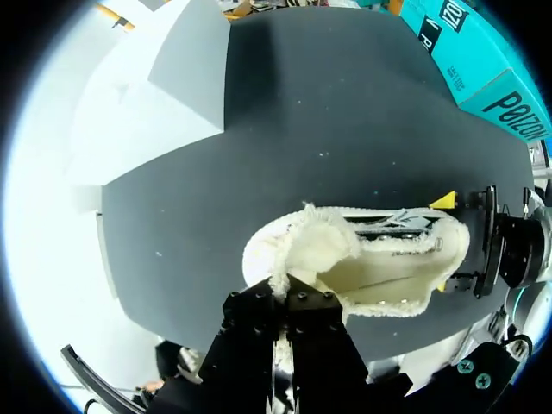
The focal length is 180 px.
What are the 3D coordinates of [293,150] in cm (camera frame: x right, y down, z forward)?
(1.5, -7.2, 20.8)

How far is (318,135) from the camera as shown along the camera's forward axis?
7.92 inches

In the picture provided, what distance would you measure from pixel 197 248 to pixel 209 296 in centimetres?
7.5

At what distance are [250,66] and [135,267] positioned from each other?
42.7 cm

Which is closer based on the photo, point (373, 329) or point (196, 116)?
point (196, 116)

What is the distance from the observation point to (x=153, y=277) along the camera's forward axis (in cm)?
26.4

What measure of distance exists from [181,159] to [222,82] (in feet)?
0.43

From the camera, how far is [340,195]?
0.655 ft

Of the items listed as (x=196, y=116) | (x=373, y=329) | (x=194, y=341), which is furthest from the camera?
(x=194, y=341)

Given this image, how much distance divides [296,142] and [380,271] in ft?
0.58

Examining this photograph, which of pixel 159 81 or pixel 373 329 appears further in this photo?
pixel 373 329

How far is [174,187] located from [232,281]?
0.534 feet

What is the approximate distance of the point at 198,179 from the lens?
0.23m

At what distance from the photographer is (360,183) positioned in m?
0.20

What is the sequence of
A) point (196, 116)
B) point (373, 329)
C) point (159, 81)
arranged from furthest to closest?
1. point (373, 329)
2. point (196, 116)
3. point (159, 81)

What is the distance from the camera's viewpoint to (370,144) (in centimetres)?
19.0

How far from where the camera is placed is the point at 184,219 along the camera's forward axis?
0.788ft

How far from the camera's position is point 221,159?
0.23 m

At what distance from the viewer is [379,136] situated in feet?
0.61

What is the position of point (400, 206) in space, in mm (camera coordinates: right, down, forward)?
(144, -6, 185)

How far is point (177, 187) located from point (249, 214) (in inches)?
4.93

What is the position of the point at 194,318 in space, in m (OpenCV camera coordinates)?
(-0.149, 0.184, 0.249)

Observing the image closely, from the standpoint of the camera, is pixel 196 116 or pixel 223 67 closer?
pixel 196 116
